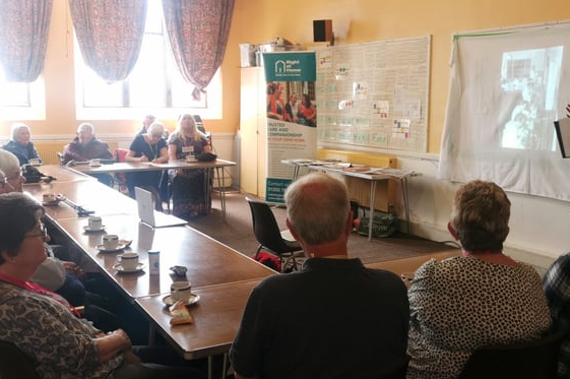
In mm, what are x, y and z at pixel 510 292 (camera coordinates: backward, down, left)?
(-1717, 297, -653)

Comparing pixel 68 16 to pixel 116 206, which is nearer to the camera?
pixel 116 206

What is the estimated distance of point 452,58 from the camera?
592 centimetres

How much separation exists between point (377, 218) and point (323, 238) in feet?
16.7

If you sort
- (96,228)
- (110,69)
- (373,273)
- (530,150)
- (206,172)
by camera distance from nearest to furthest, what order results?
(373,273)
(96,228)
(530,150)
(206,172)
(110,69)

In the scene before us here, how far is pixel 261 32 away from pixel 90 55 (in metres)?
2.60

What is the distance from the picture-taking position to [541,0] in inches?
199

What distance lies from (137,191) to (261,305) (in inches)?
85.7

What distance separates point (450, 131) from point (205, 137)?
3189 mm

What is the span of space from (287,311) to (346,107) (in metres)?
6.26

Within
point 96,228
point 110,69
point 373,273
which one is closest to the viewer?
point 373,273

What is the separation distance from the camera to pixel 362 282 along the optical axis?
62.7 inches

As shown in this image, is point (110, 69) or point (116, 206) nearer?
point (116, 206)

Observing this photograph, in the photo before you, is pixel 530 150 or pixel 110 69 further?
pixel 110 69

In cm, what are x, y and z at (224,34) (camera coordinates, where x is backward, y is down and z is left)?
(-971, -253, 99)

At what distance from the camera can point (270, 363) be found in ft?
5.20

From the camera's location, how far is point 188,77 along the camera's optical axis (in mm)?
9572

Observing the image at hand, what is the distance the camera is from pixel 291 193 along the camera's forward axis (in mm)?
1751

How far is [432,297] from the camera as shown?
1.74 meters

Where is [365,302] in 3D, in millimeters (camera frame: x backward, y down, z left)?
(-1575, 297, -212)

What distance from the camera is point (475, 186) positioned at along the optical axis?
1873mm

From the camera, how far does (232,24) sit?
987 centimetres

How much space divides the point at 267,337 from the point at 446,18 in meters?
5.20
